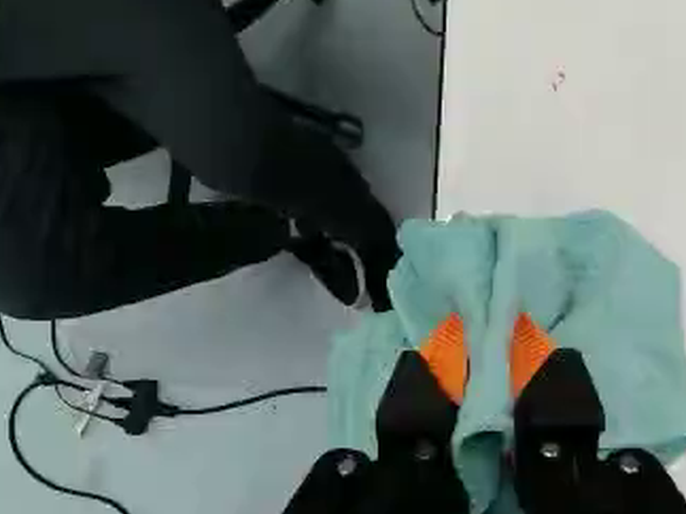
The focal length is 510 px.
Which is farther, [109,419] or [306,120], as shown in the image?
[109,419]

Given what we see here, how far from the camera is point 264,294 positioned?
1200mm

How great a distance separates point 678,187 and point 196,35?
52.2 centimetres

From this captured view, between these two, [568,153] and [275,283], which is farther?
[275,283]

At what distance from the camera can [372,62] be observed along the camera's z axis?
1.20 metres

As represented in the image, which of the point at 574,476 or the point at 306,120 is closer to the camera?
the point at 574,476

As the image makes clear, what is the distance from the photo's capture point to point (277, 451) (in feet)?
3.75

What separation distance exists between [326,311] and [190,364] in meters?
0.32

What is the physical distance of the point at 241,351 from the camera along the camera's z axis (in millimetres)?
1199

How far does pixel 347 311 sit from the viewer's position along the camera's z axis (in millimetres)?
1140

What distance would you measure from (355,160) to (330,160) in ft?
1.47

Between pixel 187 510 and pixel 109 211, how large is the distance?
72.3 centimetres

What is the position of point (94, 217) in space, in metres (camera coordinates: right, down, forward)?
(-0.298, -0.050, 0.739)

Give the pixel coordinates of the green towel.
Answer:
[602, 323]

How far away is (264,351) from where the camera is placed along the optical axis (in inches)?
46.56

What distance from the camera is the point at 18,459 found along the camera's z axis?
4.357 ft

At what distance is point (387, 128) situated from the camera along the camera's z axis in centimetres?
116.5

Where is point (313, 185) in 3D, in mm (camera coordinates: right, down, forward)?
(-35, -95, 711)
